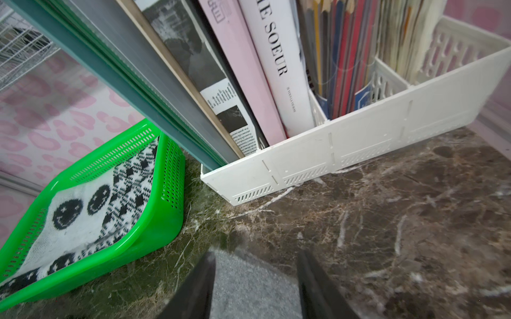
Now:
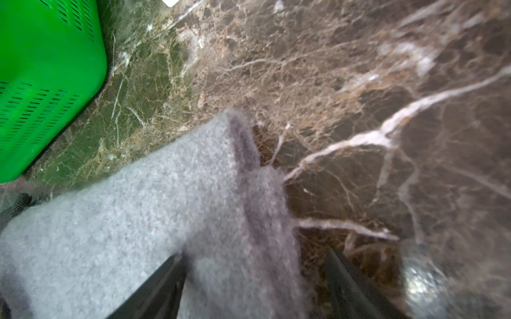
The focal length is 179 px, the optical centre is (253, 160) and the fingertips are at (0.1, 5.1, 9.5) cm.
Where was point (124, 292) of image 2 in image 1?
out of view
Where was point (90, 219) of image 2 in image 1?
out of view
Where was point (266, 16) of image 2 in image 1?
[292, 238]
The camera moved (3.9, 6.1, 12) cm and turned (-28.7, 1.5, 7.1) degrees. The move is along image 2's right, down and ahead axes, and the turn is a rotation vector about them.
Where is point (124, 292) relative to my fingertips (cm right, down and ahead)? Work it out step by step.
Match in image 1: out of view, so can't triangulate
Estimated depth ~ 10.7 cm
Right of the camera ~ -7.8 cm
Down from the camera ~ 7.4 cm
From the fingertips = (right, down, depth) - fingertips = (-7.8, 7.4, 10.7) - (0.1, 5.1, 9.5) = (-7.9, 2.3, 1.2) cm
Between the fingers? no
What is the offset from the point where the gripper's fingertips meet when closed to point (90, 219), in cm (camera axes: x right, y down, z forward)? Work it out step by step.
Match in image 1: out of view, so can't triangulate
Estimated depth ~ 12.4 cm
Right of the camera ~ -11.4 cm
Down from the camera ~ 3.8 cm
From the fingertips = (right, down, depth) - fingertips = (-11.4, 3.8, 12.4) - (0.1, 5.1, 9.5) = (-11.5, -1.3, 2.9) cm
Between the fingers? no
